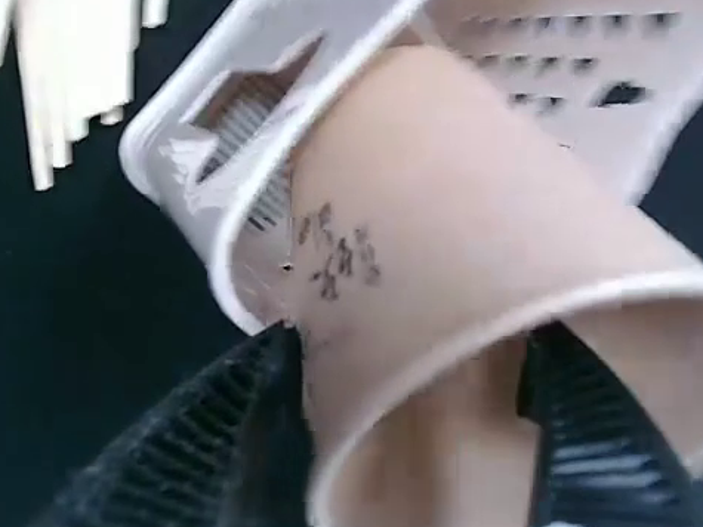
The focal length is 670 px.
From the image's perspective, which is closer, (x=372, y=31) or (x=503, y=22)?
(x=372, y=31)

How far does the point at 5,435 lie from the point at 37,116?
12.8 centimetres

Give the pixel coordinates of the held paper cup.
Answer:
(481, 293)

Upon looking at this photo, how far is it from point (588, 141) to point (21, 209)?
19.9 cm

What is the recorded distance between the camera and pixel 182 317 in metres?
0.288

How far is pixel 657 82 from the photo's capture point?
183 millimetres

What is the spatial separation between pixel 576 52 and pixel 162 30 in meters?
0.150

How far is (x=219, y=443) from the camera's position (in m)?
0.101

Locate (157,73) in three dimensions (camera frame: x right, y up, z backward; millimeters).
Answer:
(-74, 73, -257)

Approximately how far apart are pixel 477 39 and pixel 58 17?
152 millimetres

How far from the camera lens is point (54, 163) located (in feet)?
0.812

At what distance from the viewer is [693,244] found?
406mm

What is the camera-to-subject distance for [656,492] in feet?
0.291

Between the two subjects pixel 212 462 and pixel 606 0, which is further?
pixel 606 0

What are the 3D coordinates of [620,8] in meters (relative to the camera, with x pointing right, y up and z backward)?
(0.082, 0.078, -0.205)

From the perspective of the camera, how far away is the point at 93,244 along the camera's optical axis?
10.43 inches

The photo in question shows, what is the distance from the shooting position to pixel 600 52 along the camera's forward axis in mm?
206

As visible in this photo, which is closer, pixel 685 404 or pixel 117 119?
pixel 685 404
